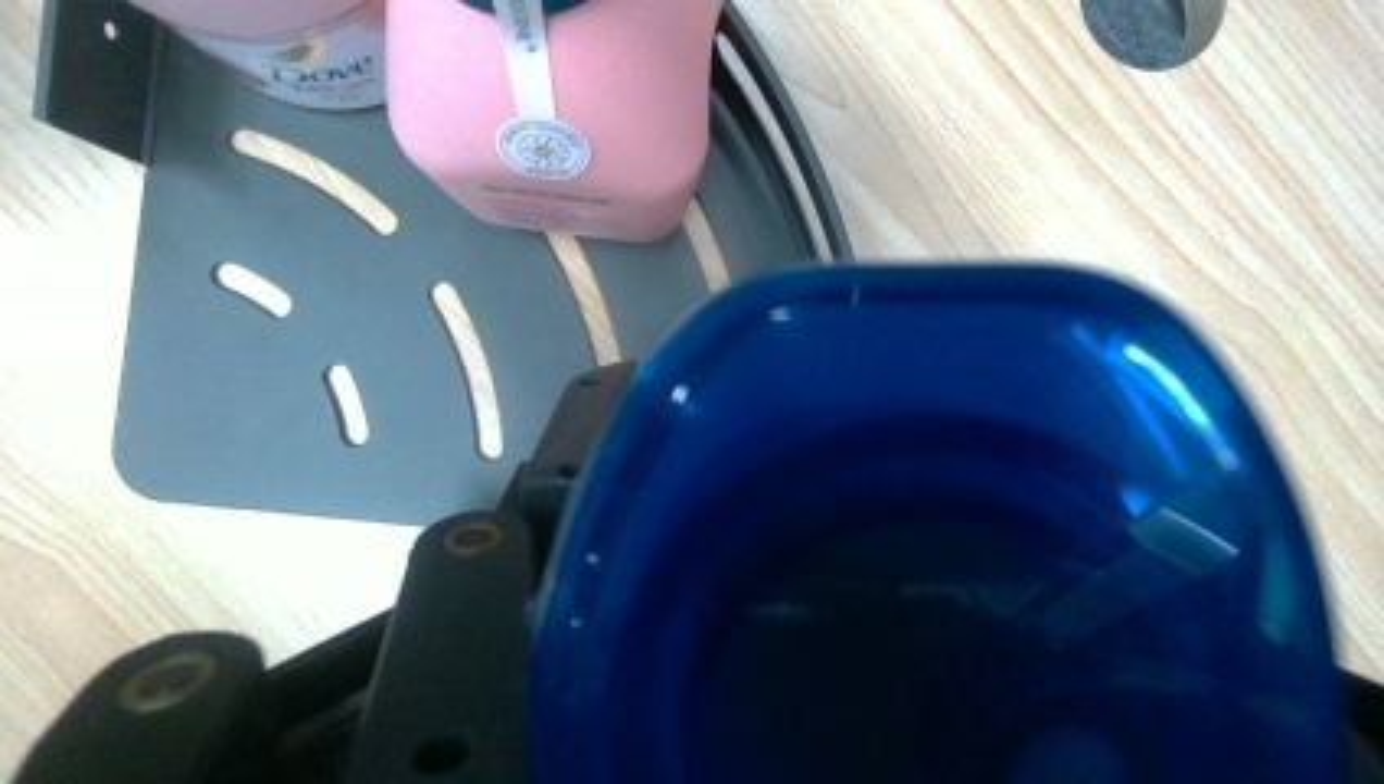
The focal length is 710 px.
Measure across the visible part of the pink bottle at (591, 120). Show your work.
True size: about 6.5 cm
Edge pixels: (390, 120), (706, 120)
Size in pixels = 706 - 390 = 316 px
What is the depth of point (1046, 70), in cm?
22.9
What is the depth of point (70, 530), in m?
0.212
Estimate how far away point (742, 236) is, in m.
0.220
